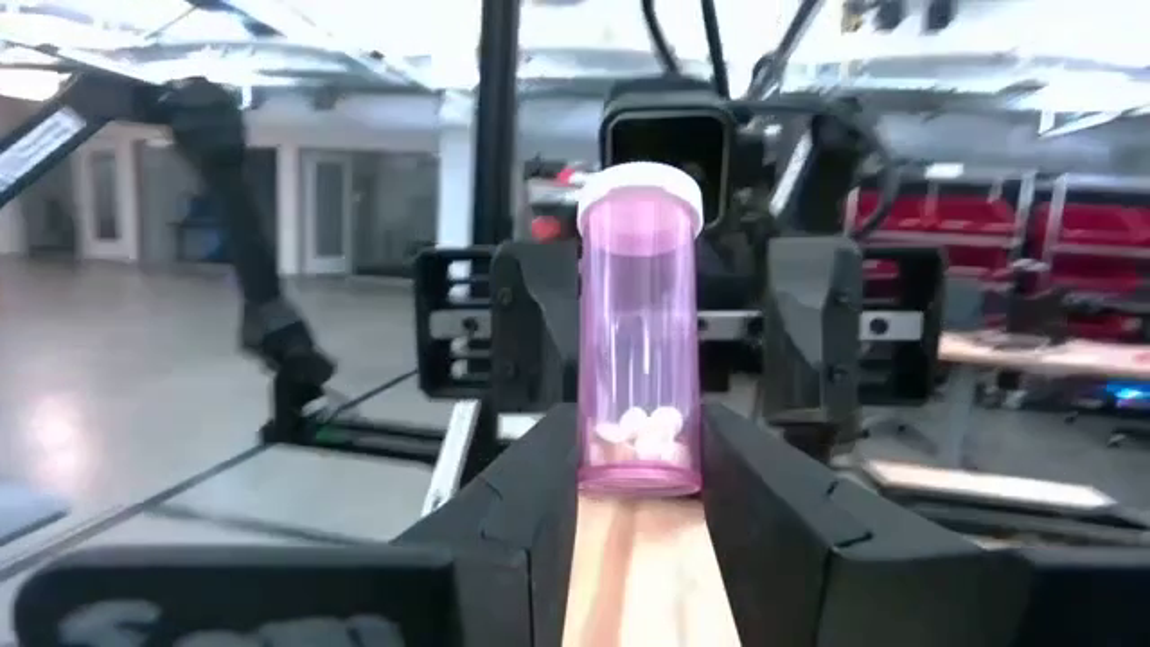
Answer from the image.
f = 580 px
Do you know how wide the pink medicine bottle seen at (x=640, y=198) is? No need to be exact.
~2 cm
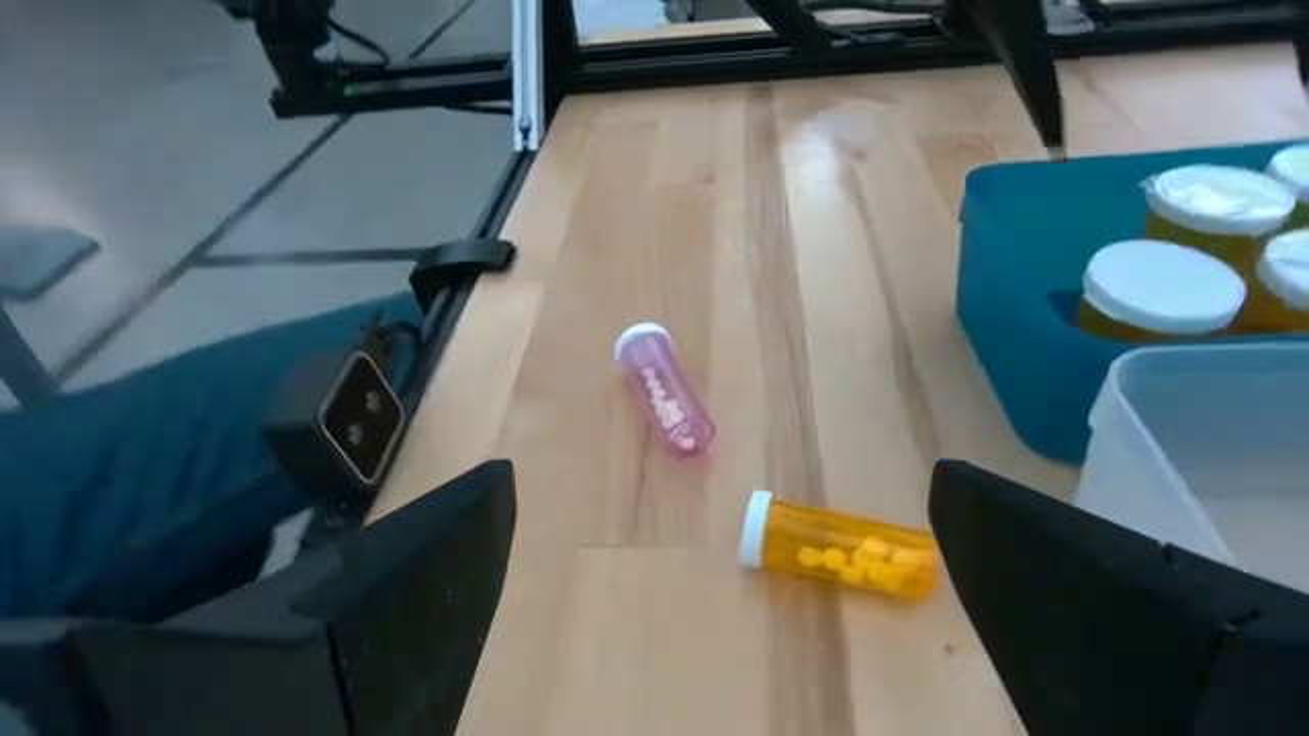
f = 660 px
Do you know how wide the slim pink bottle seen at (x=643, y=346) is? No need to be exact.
~2 cm
